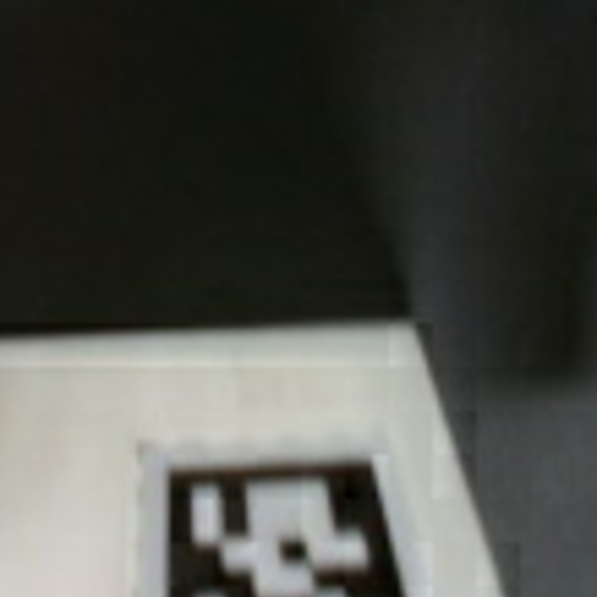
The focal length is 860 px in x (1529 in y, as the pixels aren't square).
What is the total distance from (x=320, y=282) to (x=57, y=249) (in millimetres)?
30

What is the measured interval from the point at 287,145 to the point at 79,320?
0.026 m

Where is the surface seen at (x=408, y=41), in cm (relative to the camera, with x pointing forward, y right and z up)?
(9.4, 1.2, 1.6)

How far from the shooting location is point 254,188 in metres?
0.096

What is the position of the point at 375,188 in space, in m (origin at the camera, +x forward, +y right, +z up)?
(0.098, 0.009, 0.007)

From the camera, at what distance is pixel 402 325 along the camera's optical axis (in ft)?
0.334

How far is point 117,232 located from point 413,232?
0.033m

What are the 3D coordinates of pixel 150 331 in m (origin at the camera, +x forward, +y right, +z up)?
(0.098, -0.017, -0.002)

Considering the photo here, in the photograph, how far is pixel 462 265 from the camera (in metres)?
0.101

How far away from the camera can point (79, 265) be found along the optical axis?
3.76 inches

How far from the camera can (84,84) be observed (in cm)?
9.1

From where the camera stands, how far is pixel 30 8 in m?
0.089

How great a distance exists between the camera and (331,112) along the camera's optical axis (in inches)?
3.74

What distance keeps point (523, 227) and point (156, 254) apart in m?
0.042

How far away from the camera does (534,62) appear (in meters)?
0.097

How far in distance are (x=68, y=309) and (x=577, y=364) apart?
0.060 meters

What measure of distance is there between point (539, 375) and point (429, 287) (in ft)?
0.049

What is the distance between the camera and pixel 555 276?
10.3cm
